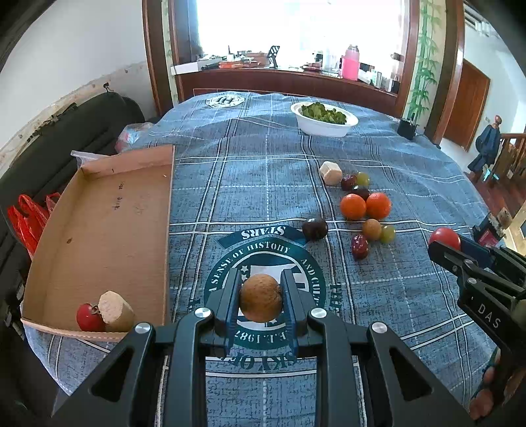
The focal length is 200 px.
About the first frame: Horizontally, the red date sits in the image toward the right.
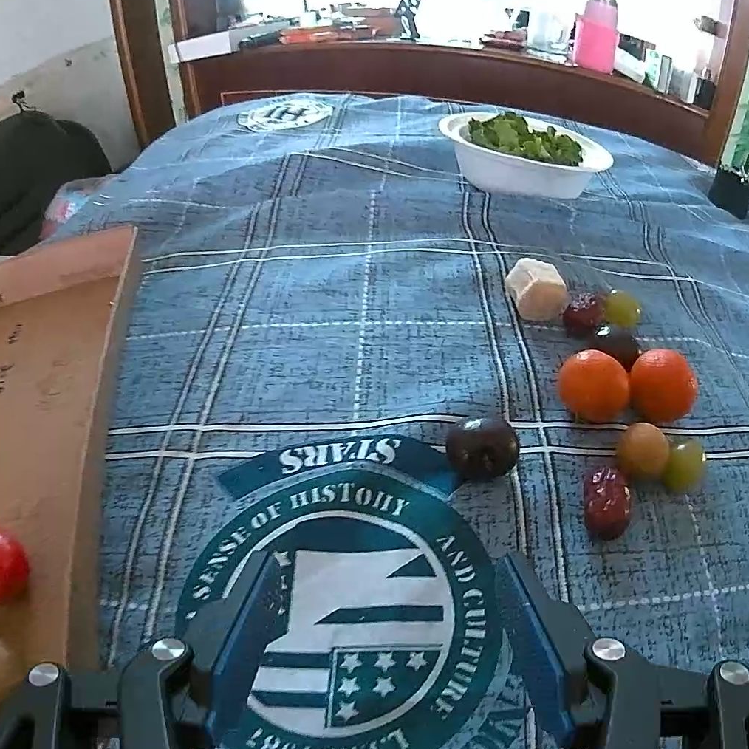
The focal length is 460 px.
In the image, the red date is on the right.
